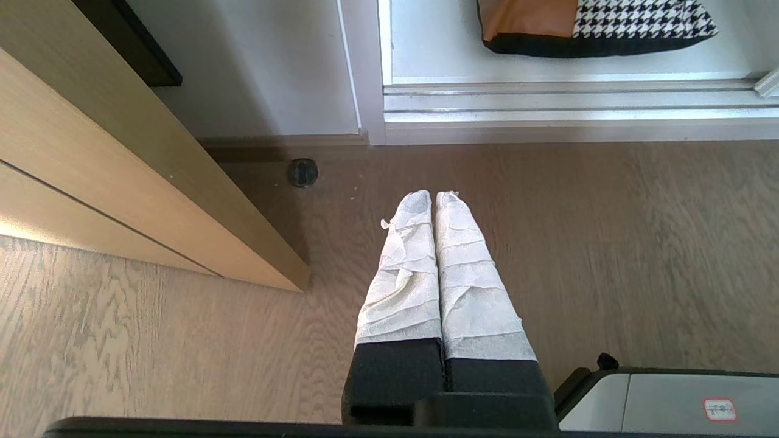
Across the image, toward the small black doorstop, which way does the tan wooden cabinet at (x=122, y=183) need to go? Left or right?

right

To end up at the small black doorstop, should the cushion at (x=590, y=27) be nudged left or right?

left

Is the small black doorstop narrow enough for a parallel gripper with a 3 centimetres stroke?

no

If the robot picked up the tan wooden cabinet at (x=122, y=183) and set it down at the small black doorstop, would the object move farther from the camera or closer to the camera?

farther

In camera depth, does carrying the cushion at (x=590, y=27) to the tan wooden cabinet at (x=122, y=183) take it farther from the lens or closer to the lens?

closer

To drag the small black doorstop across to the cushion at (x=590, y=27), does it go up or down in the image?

up

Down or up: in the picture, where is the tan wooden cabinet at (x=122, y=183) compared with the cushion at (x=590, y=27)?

down

